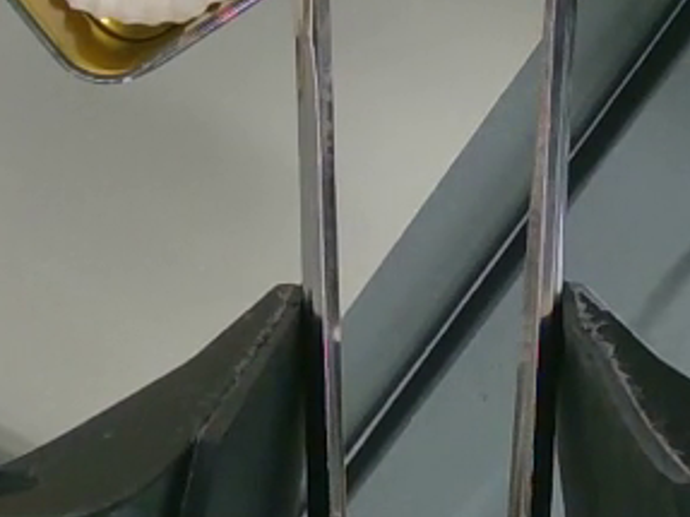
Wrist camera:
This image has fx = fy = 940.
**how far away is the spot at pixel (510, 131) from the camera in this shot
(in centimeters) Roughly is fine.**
29

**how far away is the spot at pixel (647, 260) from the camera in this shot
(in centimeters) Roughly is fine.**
30

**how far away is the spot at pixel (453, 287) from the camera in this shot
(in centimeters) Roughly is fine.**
31

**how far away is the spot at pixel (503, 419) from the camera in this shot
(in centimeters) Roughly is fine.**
32

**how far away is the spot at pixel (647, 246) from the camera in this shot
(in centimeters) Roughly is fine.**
30

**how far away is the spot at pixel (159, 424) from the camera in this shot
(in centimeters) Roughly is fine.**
9

